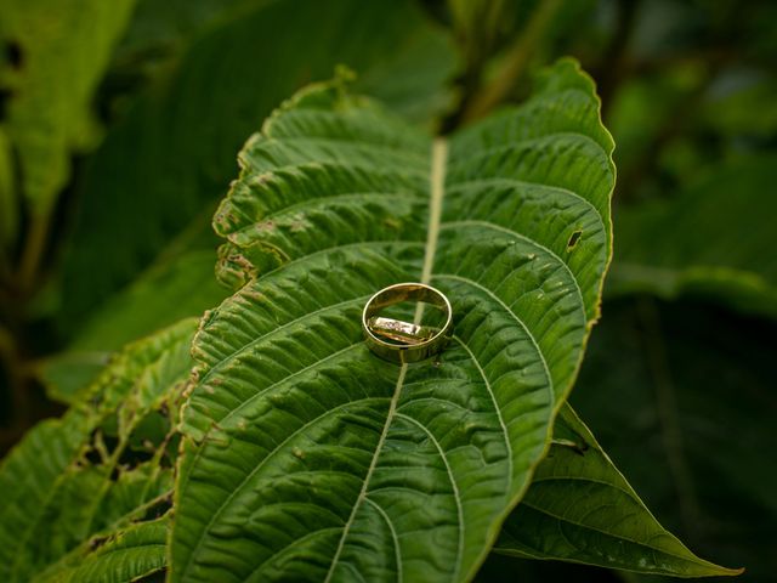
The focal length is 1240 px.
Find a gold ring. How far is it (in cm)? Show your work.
Pixel: (406, 330)
Edges: (362, 328), (452, 320)
Span in the image = sqrt((452 - 362)^2 + (328 - 320)^2) = 90 px
Actual span: about 2.2 cm
Distance = focal length * actual span / span in the image = 1240 * 2.2 / 90 = 30.3 cm
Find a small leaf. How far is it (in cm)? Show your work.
Pixel: (591, 515)
Edges: (533, 479), (737, 573)
Span in the image = sqrt((737 - 533)^2 + (573 - 479)^2) = 225 px
Actual span: about 4.9 cm
Distance = focal length * actual span / span in the image = 1240 * 4.9 / 225 = 27.0 cm
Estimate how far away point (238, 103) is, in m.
0.425
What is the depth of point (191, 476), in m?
0.254
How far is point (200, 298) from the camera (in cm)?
35.7
